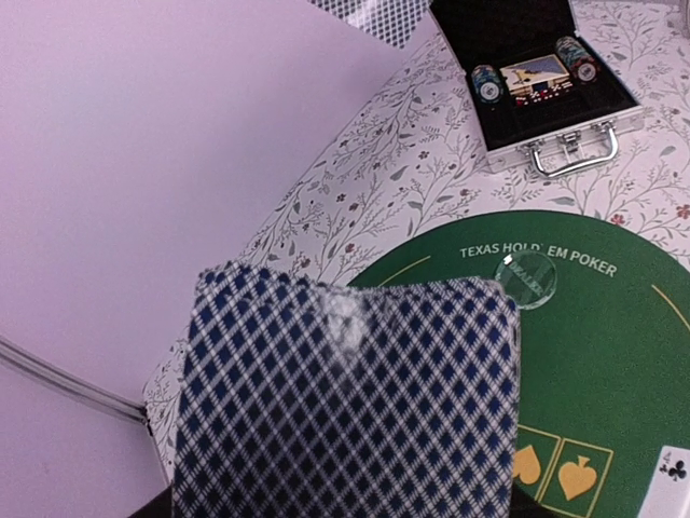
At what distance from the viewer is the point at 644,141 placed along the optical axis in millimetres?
302

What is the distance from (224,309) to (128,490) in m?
0.581

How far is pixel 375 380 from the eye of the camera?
6.2 cm

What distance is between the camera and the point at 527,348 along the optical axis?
0.282 meters

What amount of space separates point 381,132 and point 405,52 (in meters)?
0.260

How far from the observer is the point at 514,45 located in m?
0.452

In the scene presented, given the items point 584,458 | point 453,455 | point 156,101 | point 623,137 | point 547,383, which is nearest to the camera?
point 453,455

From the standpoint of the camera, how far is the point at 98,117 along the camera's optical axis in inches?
17.10

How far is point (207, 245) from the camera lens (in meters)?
0.607

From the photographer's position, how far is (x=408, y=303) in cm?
6.8

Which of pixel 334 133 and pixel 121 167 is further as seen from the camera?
pixel 334 133

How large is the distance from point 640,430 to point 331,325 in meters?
0.279

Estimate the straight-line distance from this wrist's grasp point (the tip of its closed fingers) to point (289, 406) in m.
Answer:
0.043

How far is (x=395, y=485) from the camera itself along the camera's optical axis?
0.053m

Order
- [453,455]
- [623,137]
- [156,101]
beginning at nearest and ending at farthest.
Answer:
1. [453,455]
2. [623,137]
3. [156,101]

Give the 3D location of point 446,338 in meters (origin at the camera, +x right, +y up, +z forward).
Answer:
(0.019, -0.015, 0.063)

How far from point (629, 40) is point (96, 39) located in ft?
2.629

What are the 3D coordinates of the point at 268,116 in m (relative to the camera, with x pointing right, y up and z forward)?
(-0.126, 0.238, 0.595)

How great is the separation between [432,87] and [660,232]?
45.7 cm

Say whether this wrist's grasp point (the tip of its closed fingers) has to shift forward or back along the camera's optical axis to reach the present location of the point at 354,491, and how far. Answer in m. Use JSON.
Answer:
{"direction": "back", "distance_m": 0.040}

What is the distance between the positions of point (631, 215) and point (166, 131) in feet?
2.020

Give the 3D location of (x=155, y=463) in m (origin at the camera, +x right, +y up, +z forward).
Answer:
(-0.328, -0.368, 0.520)

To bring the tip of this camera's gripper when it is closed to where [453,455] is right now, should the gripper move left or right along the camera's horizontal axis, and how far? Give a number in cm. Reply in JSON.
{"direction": "right", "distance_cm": 1.8}

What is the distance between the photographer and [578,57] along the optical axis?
374mm

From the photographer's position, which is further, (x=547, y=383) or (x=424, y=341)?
(x=547, y=383)

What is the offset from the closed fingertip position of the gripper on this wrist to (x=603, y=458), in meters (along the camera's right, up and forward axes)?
(0.193, -0.099, 0.102)
